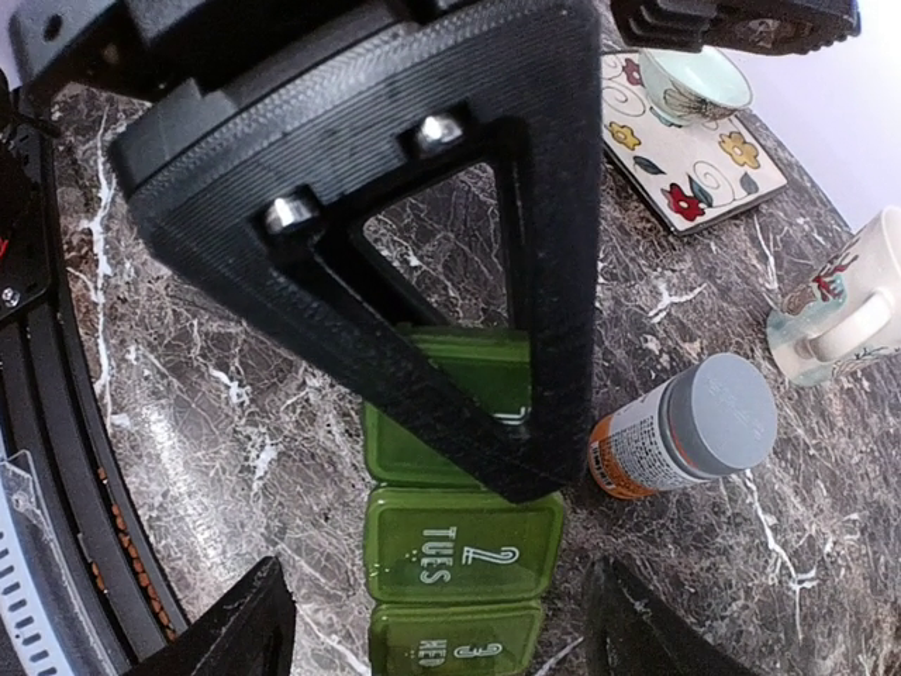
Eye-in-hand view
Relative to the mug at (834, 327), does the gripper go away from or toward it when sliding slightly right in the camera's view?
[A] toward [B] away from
A
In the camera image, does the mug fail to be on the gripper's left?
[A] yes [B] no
A
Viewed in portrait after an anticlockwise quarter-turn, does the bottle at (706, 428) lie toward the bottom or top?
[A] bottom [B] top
B
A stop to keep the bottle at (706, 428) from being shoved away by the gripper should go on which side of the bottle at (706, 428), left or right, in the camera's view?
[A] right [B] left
A
